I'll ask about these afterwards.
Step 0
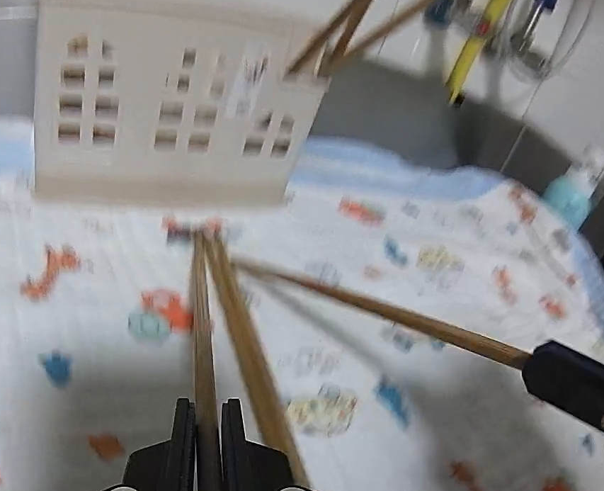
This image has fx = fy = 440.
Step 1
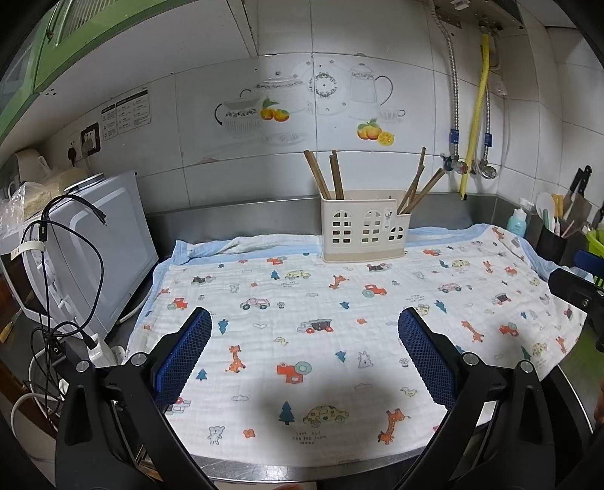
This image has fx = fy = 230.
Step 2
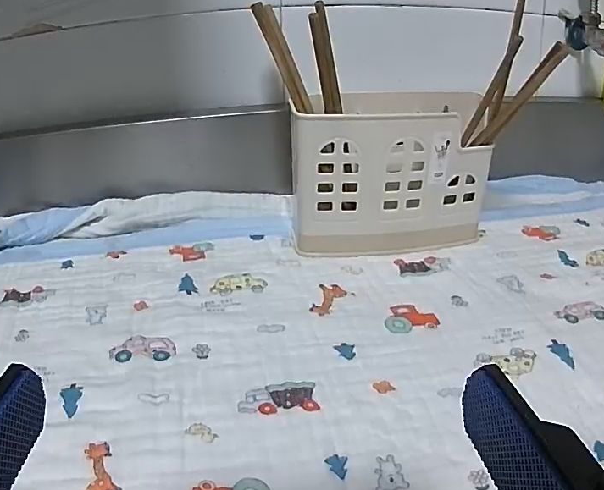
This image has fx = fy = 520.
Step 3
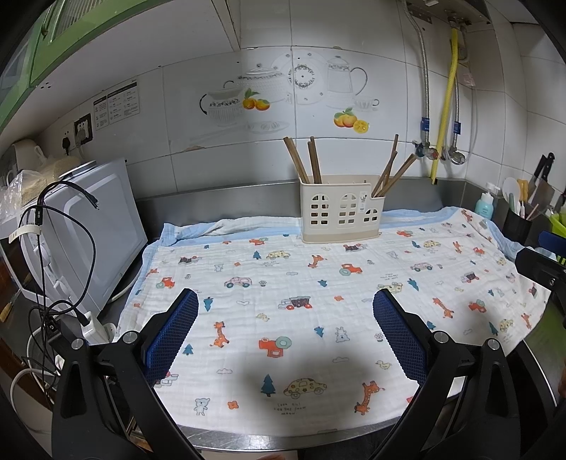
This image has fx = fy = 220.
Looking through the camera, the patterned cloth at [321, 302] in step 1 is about 39.3 centimeters away.
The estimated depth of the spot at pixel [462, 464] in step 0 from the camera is 21.4 centimeters.
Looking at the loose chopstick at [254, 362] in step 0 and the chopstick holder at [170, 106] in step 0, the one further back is the chopstick holder.
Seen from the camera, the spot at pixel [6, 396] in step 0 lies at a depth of 14.9 centimeters.
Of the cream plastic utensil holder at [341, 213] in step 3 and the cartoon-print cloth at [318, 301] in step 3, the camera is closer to the cartoon-print cloth.
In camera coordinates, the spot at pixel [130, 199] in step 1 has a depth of 39.9 centimeters.
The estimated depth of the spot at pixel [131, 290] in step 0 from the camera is 22.6 centimeters.
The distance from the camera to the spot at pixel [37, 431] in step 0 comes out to 14.4 centimeters.
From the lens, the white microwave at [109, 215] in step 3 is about 35.0 centimeters away.
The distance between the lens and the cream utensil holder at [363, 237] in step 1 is 47.2 centimeters.
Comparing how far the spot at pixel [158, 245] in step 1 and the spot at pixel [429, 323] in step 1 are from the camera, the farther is the spot at pixel [158, 245] in step 1.
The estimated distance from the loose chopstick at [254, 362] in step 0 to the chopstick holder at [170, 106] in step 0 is 15.8 centimeters.
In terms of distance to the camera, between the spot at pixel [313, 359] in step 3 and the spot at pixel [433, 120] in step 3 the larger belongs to the spot at pixel [433, 120] in step 3.
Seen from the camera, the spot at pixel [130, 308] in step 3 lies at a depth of 29.8 centimeters.
